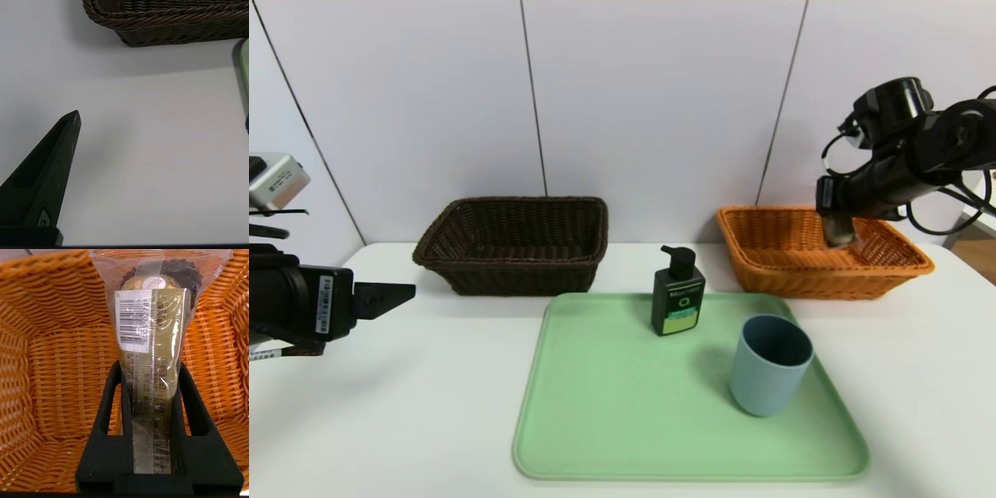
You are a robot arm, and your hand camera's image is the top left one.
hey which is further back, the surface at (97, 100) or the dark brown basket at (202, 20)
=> The more distant is the surface at (97, 100).
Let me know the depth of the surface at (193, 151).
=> The surface at (193, 151) sits about 292 mm away.
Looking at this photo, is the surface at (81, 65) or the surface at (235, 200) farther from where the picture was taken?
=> The surface at (81, 65), by depth.
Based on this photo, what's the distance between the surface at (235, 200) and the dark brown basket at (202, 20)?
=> 221 mm
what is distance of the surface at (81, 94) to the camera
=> 337 mm or so.
